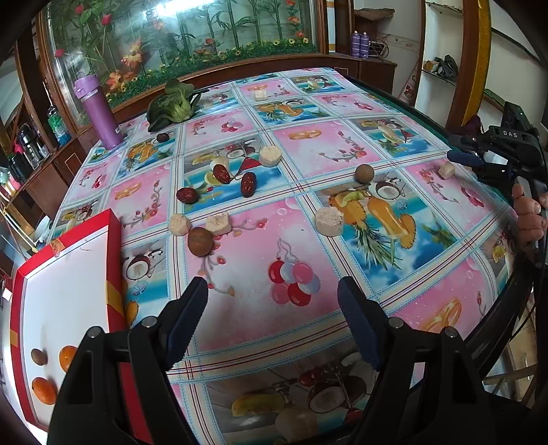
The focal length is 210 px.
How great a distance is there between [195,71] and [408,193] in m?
1.35

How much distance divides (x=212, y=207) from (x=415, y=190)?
0.25 m

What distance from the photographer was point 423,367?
103 millimetres

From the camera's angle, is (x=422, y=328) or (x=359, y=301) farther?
(x=422, y=328)

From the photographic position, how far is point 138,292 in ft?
0.55

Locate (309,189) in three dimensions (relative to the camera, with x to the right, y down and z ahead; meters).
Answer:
(0.042, -0.040, 0.229)

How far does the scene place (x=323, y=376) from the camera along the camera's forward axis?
0.378 ft

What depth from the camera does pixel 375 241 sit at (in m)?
0.18

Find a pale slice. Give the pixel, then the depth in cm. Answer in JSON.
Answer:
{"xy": [218, 223], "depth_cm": 19.5}

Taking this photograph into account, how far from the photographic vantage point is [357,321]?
8.0 cm

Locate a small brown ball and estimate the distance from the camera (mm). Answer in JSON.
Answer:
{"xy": [364, 173], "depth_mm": 217}

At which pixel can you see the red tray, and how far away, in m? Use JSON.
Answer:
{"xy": [115, 260], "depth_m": 0.176}

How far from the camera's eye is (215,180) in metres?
0.26

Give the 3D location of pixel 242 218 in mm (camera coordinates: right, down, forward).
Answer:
(-30, -7, 212)

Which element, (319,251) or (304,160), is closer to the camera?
(319,251)

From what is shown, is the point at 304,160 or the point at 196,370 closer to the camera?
the point at 196,370

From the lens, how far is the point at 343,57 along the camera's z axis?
41.59 inches

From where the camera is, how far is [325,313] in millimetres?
146

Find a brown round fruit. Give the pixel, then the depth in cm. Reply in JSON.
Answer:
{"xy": [200, 241], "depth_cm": 17.8}

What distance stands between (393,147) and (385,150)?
0.02 meters

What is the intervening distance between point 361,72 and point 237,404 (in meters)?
1.70

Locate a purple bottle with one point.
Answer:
[99,110]
